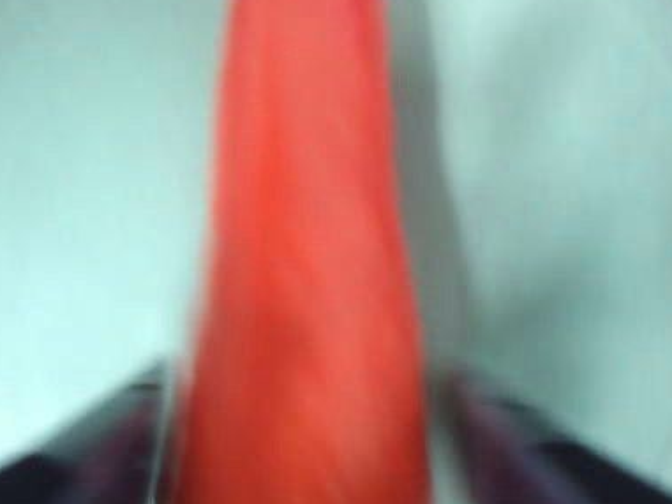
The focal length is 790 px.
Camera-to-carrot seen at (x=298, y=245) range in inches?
4.3 inches
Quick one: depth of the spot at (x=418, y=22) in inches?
5.6 inches
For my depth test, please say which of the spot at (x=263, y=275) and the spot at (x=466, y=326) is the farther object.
the spot at (x=466, y=326)
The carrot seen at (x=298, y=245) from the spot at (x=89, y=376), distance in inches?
2.6 inches
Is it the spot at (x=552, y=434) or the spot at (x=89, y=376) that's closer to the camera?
the spot at (x=552, y=434)
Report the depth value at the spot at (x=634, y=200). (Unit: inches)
5.3 inches
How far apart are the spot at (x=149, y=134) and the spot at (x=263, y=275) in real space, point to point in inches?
2.3 inches
